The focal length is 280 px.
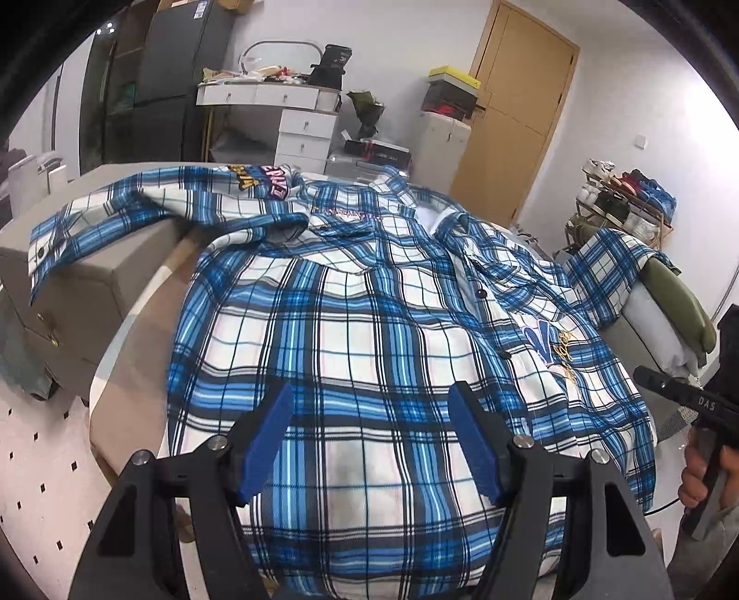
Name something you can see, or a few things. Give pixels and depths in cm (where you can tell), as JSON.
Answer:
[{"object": "cluttered rack", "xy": [624, 203]}, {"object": "wooden door", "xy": [517, 106], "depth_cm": 140.3}, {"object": "beige box", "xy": [93, 286]}, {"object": "large blue-and-white plaid shirt", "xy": [370, 296], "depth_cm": 24.6}]

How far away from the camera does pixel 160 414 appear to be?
0.420ft

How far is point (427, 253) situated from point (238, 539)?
353 mm

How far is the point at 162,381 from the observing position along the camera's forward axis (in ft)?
0.470

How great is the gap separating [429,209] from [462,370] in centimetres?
36.0

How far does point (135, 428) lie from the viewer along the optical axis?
4.50 inches

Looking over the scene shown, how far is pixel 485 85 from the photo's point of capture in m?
1.337

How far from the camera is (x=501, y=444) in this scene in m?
0.073

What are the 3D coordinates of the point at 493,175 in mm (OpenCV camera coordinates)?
(929, -1031, 1772)

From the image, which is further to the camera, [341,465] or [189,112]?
[189,112]

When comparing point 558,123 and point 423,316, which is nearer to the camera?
point 423,316

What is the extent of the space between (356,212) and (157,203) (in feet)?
0.921

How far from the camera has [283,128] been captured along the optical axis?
128.1 cm

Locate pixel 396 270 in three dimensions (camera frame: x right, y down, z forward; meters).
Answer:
(0.031, -0.047, 0.296)

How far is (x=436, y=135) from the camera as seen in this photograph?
1276 mm

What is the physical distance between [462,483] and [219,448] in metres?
0.140

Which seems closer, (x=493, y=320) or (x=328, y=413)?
(x=328, y=413)

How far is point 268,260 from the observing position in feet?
0.858
